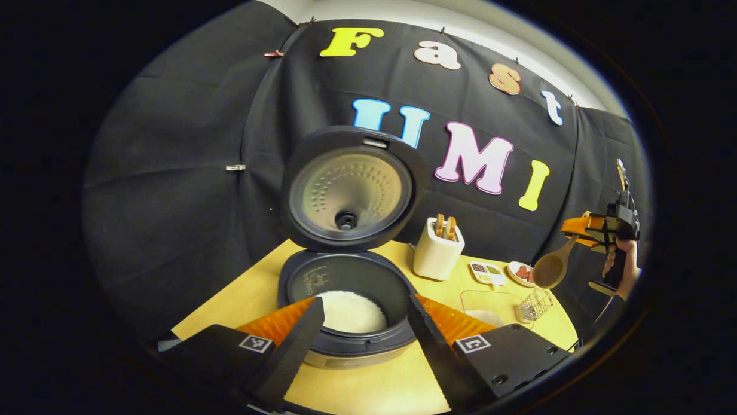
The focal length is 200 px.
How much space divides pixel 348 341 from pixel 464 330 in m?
0.17

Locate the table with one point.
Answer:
(366,387)

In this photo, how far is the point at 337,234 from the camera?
0.36m

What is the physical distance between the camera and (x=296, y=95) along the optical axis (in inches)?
28.51

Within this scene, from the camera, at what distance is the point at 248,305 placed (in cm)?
31.0

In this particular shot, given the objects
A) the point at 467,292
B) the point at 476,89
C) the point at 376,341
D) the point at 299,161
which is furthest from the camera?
the point at 476,89

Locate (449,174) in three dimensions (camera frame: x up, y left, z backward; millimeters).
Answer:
(160, -348, -756)

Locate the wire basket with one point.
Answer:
(535, 305)

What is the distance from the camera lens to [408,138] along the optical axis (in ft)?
2.44

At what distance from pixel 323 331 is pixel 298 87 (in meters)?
1.03

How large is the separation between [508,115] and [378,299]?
1.00 metres

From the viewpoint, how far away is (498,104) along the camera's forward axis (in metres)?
0.61

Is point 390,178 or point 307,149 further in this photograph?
point 390,178

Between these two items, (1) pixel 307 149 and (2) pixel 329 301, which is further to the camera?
(2) pixel 329 301

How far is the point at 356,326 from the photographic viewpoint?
0.969ft

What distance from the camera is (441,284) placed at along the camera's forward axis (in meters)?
0.54

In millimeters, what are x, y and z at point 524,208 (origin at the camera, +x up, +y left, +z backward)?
(-3, -783, -723)

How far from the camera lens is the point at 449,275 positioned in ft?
1.94

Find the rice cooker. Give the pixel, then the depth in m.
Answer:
[348, 304], 0.350 m

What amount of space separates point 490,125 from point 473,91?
0.20 m
